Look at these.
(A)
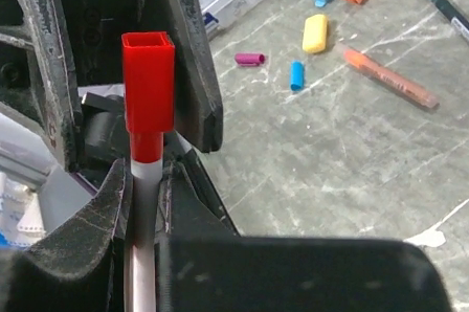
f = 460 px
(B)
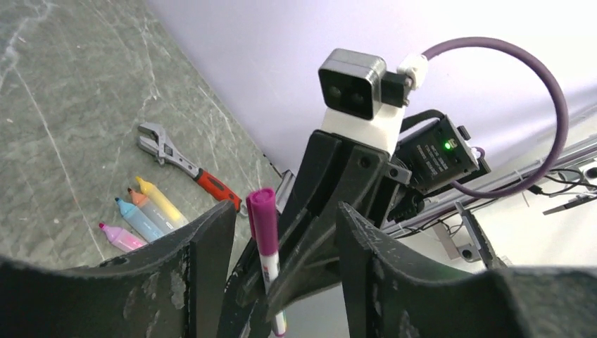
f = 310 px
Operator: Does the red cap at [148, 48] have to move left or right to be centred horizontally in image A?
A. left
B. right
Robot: B. right
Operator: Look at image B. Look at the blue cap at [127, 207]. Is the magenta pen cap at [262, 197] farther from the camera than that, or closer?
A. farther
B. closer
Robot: B. closer
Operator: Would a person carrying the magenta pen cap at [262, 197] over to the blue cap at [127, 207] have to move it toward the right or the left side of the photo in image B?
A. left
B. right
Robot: A. left
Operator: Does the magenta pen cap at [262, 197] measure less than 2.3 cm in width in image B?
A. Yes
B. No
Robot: A. Yes
